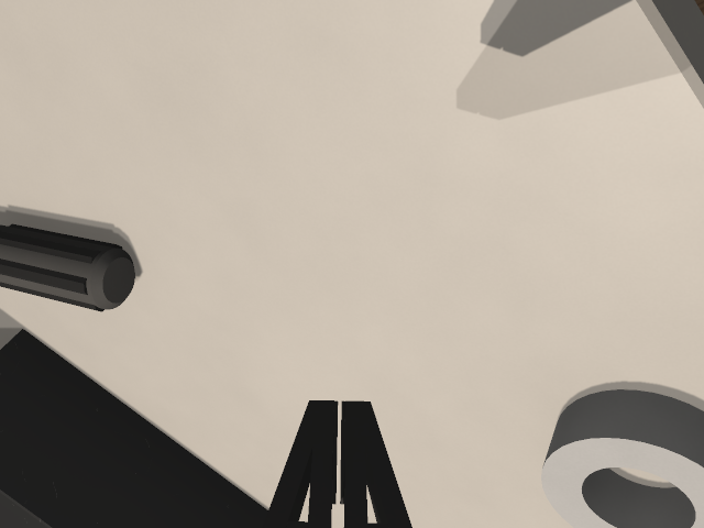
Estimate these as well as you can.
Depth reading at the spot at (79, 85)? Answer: 9.8 inches
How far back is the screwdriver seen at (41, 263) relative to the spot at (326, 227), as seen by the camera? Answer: 1.9 inches
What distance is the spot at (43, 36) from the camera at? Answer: 9.5 inches
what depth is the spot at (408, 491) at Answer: 12.4 inches
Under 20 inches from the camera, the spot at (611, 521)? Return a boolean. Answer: True
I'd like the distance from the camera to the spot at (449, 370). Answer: 10.1 inches
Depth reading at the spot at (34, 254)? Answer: 11.4 inches
